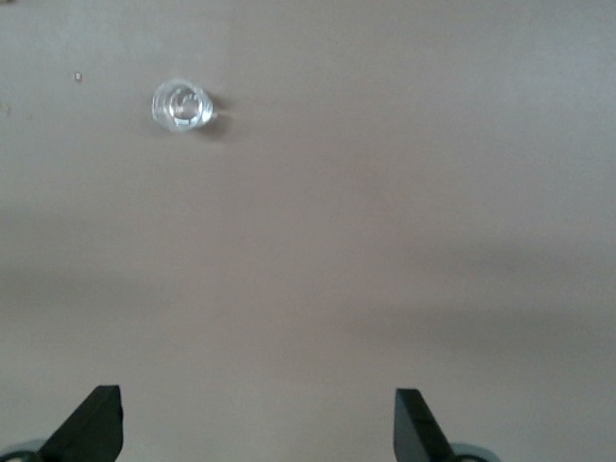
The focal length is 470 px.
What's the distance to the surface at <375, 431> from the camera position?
23.1 inches

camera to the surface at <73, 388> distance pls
23.0 inches

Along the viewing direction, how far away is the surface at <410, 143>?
19.8 inches

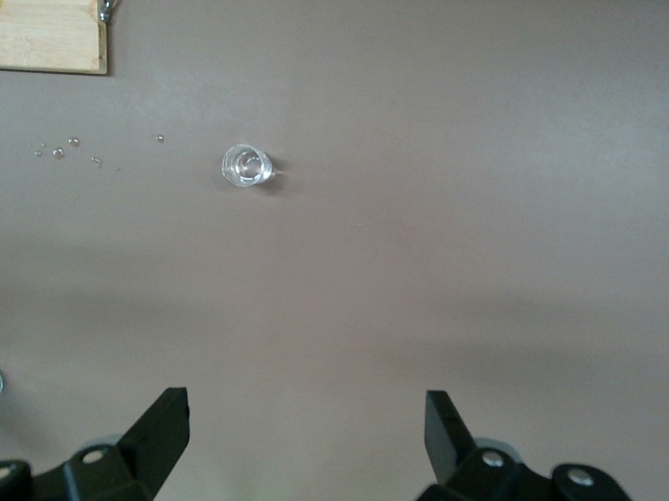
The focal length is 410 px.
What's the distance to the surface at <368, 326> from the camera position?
21.8 inches

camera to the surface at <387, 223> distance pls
20.8 inches

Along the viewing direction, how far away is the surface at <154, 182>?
21.1 inches

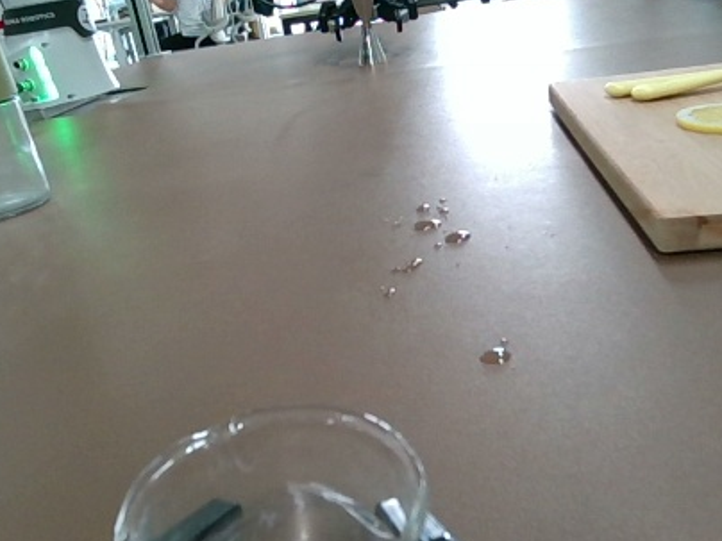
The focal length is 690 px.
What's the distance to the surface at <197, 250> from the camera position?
15.6 inches

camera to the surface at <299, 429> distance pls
6.5 inches

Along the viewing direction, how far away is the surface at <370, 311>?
11.7 inches

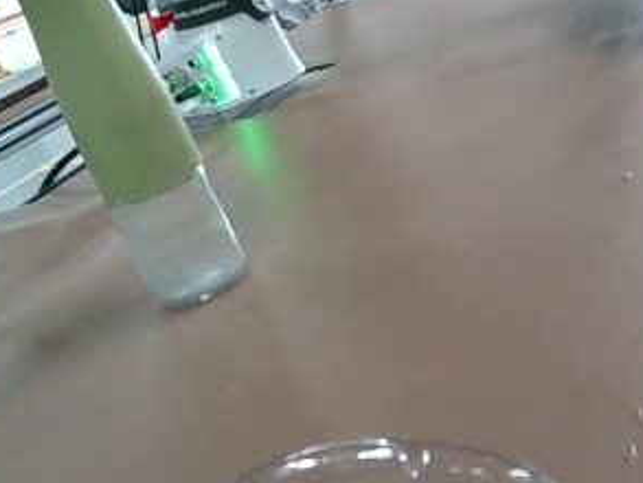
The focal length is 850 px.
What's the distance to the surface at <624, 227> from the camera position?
19.1 inches

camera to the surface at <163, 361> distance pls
21.8 inches

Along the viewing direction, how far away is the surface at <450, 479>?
6.1 inches

